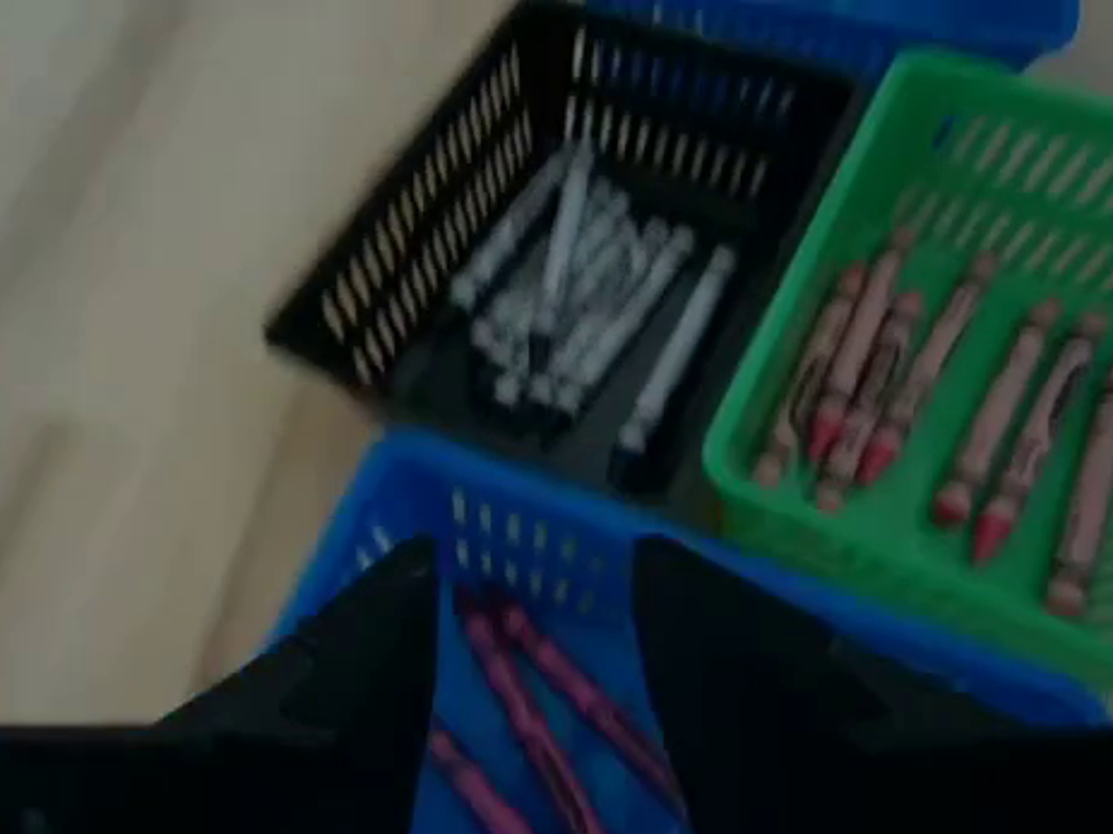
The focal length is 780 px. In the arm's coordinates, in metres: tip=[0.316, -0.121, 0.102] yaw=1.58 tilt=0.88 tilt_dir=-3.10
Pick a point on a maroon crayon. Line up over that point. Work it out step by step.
Maroon crayon: pixel (532, 719)
Spot straight below the gripper: (536, 715)
Gap right in the picture: about -0.001 m
Gap up in the picture: about -0.001 m
Picture right, in the arm's axes = (cos(yaw), sin(yaw)) = (cos(1.58), sin(1.58)) = (-0.009, 1.000)
Picture up, in the arm's axes = (-sin(yaw), cos(yaw)) = (-1.000, -0.009)
Move = gap right * picture right + gap up * picture up = -0.001 * (-0.009, 1.000) + (-0.001) * (-1.000, -0.009) = (0.001, -0.001) m
Goal = tip + move = (0.316, -0.121) + (0.001, -0.001) = (0.317, -0.122) m
Length of the move = sqrt(0.001^2 + (-0.001)^2) = 0.001 m
Lined up to begin with (within 0.02 m)? 0.001 < 0.02, so yes
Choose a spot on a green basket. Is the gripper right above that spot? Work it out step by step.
Green basket: pixel (1030, 171)
Spot straight below the gripper: (536, 715)
Gap right in the picture: about 0.147 m
Gap up in the picture: about 0.141 m
Picture right, in the arm's axes = (cos(yaw), sin(yaw)) = (cos(1.58), sin(1.58)) = (-0.009, 1.000)
Picture up, in the arm's axes = (-sin(yaw), cos(yaw)) = (-1.000, -0.009)
Move = gap right * picture right + gap up * picture up = 0.147 * (-0.009, 1.000) + 0.141 * (-1.000, -0.009) = (-0.142, 0.146) m
Goal = tip + move = (0.316, -0.121) + (-0.142, 0.146) = (0.174, 0.025) m
Length of the move = sqrt((-0.142)^2 + 0.146^2) = 0.204 m
Lined up (within 0.02 m)? 0.204 >= 0.02, so no
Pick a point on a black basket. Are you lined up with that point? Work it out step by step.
Black basket: pixel (719, 123)
Spot straight below the gripper: (536, 715)
Gap right in the picture: about 0.066 m
Gap up in the picture: about 0.176 m
Picture right, in the arm's axes = (cos(yaw), sin(yaw)) = (cos(1.58), sin(1.58)) = (-0.009, 1.000)
Picture up, in the arm's axes = (-sin(yaw), cos(yaw)) = (-1.000, -0.009)
Move = gap right * picture right + gap up * picture up = 0.066 * (-0.009, 1.000) + 0.176 * (-1.000, -0.009) = (-0.177, 0.064) m
Goal = tip + move = (0.316, -0.121) + (-0.177, 0.064) = (0.139, -0.057) m
Length of the move = sqrt((-0.177)^2 + 0.064^2) = 0.188 m
Lined up (within 0.02 m)? 0.188 >= 0.02, so no
